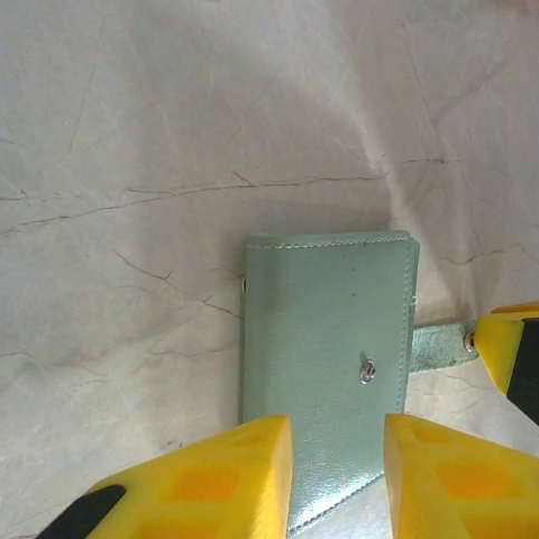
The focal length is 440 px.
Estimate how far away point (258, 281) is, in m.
0.137
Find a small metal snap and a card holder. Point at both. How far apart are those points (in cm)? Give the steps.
Small metal snap: pixel (366, 368), depth ≈ 16.1 cm
Card holder: pixel (329, 326), depth ≈ 14.7 cm
Offset across the image ≈ 2.2 cm
Depth offset = 16.1 - 14.7 = 1.4 cm
Distance = √(offset across the image² + depth offset²) = √(2.2² + 1.4²) = 2.6 cm
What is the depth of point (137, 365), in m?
0.127
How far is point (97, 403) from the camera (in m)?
0.122
